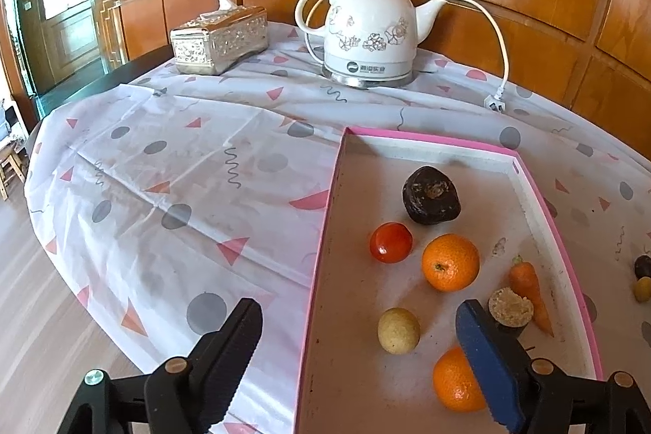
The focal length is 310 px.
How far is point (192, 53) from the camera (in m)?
0.437
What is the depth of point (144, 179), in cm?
27.0
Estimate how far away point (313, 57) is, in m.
0.489
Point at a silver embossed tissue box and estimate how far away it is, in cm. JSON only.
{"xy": [213, 41], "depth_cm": 42.5}
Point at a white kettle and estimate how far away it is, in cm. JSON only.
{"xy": [373, 32], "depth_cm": 38.0}
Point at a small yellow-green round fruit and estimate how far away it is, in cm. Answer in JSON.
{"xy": [398, 332], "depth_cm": 16.5}
